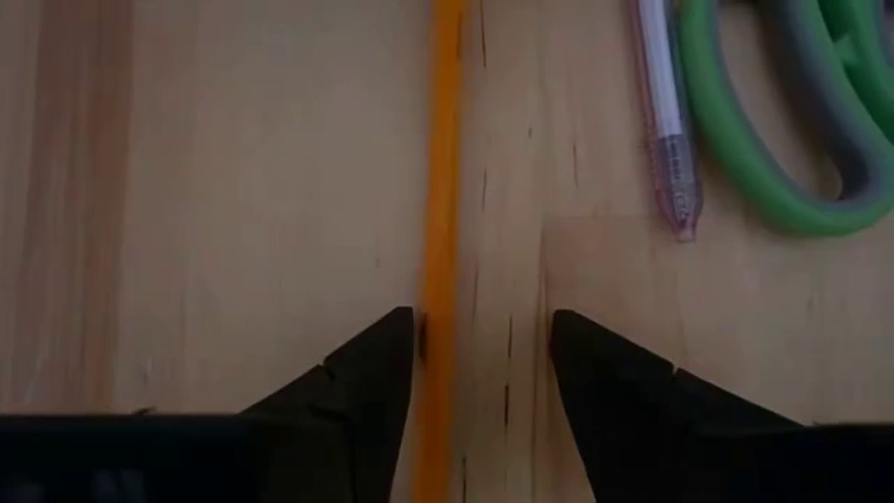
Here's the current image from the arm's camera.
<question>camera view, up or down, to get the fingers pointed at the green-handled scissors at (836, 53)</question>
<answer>up</answer>
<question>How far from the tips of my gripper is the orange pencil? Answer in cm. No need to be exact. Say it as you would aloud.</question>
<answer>two centimetres</answer>
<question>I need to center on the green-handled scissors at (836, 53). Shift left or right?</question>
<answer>right</answer>
